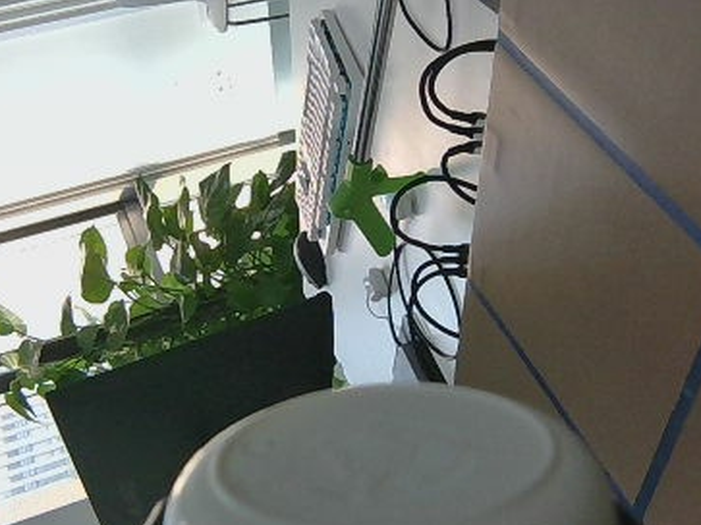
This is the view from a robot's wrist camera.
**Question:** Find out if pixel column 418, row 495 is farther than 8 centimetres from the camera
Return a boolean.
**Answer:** true

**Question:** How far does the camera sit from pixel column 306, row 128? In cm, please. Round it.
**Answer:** approximately 131 centimetres

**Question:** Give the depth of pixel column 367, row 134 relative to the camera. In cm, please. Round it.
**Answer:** approximately 89 centimetres

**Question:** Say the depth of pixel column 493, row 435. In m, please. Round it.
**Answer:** approximately 0.13 metres

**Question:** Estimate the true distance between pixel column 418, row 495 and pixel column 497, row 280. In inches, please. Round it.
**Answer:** approximately 24 inches

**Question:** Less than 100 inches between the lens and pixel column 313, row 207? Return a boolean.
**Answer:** true

